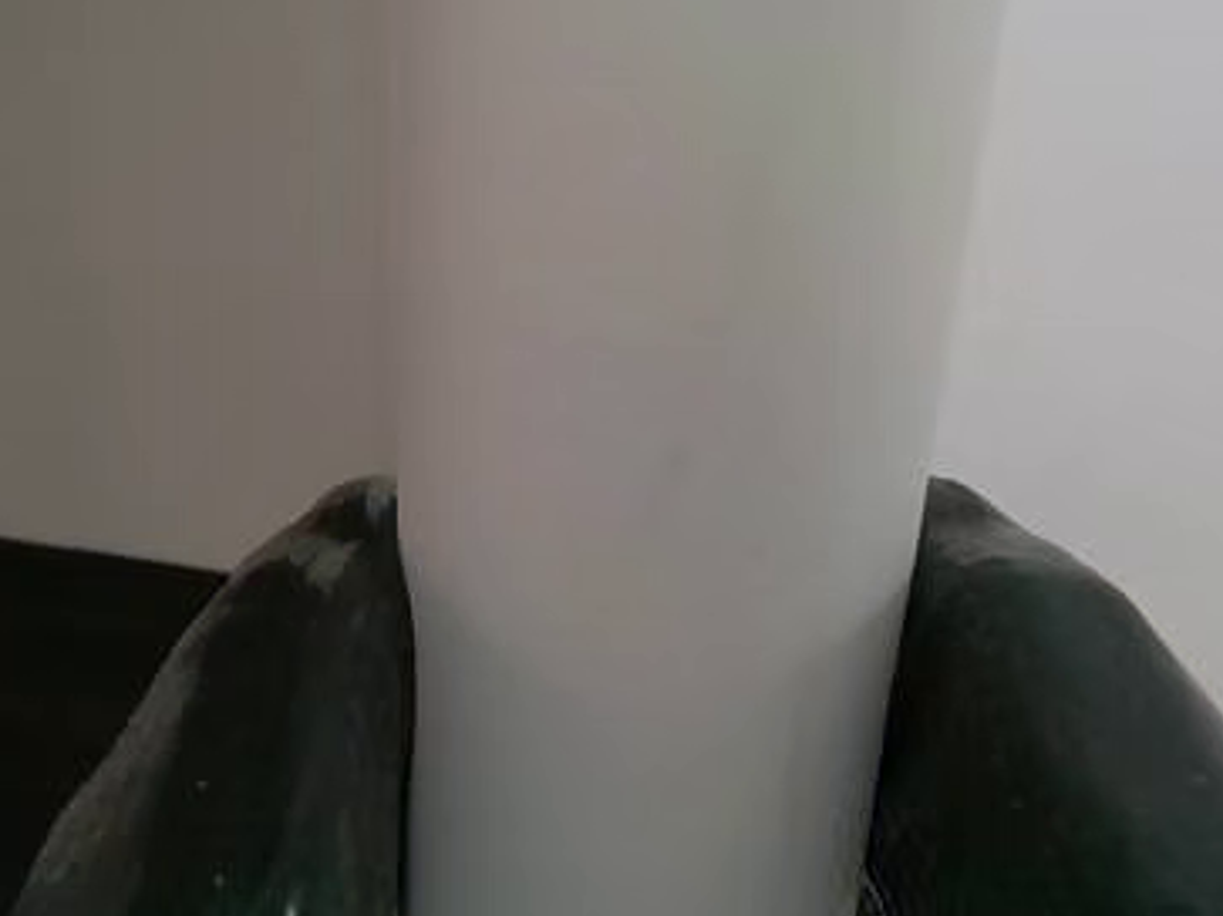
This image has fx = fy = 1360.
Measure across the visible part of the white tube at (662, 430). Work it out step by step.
Actual size ≈ 3.0 cm
Edge pixels: (397, 428), (926, 432)
Size in pixels = √((926 − 397)² + (432 − 428)²) = 529 px
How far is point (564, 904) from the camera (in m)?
0.079
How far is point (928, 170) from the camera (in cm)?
7.0
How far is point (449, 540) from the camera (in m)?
0.076
